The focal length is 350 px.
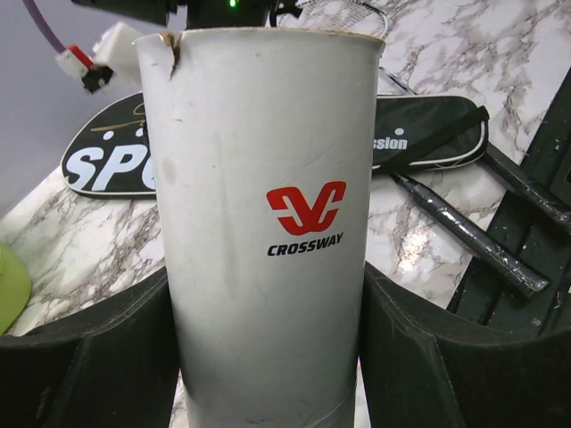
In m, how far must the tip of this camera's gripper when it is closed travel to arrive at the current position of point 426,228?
0.298

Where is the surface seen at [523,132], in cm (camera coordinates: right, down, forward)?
(29.3, -10.7, 43.1)

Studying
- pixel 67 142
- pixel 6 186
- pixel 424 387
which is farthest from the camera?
pixel 67 142

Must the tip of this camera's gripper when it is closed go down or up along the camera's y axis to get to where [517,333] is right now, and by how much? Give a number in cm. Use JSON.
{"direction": "down", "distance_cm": 8.8}

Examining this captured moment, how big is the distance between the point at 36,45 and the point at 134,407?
2.324 feet

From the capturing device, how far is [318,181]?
3.23 inches

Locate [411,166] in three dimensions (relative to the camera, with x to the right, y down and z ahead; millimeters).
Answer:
(145, -61, 409)

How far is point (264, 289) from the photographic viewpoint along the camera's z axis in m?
0.086

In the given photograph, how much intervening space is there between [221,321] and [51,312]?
1.679 ft

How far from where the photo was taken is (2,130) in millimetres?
589

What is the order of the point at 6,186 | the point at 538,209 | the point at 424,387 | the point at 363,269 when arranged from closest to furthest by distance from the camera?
the point at 424,387, the point at 363,269, the point at 538,209, the point at 6,186

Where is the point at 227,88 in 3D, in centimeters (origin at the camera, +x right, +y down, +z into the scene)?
(-1.3, -2.7, 7.3)

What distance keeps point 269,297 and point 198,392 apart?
0.043 meters

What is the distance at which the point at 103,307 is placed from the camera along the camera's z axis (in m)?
0.089

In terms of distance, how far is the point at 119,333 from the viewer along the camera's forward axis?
0.079 m

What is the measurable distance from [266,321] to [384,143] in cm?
38.2

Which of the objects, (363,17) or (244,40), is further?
(363,17)

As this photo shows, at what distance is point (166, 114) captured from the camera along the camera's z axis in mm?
81

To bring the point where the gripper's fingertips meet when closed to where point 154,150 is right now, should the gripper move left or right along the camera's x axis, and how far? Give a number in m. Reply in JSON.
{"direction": "left", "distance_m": 0.028}

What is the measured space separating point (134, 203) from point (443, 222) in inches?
17.72

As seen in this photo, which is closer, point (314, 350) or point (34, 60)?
point (314, 350)

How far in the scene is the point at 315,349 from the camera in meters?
0.096

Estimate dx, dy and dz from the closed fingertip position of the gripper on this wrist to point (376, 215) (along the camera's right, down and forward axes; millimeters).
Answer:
(114, -22, 275)

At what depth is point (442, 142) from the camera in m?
0.403

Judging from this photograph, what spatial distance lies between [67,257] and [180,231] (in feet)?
1.782

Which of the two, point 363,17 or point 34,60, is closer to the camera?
point 34,60

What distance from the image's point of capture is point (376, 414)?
0.331 feet
